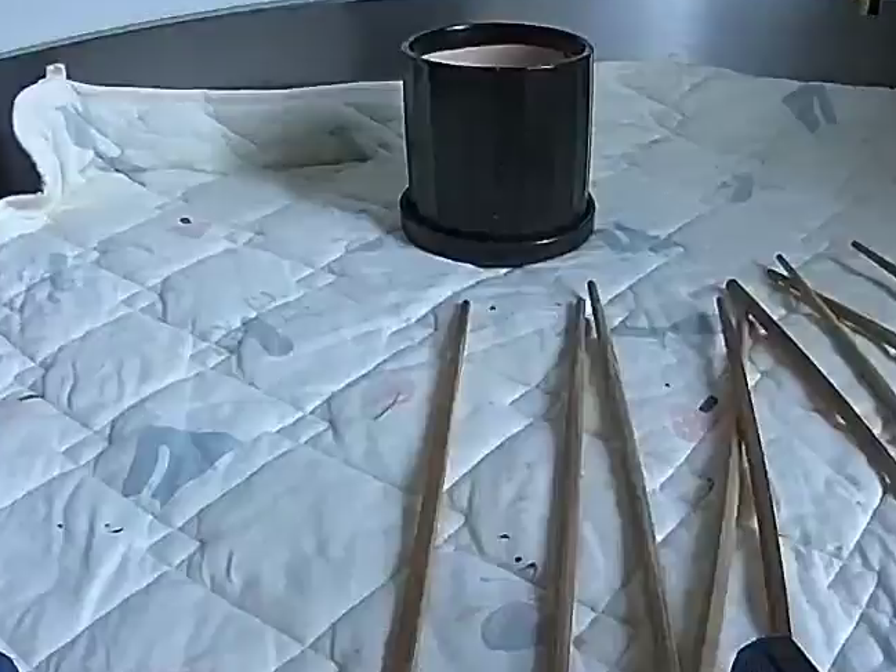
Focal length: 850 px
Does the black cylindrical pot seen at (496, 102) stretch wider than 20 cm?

no

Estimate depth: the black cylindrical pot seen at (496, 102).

40.2 cm

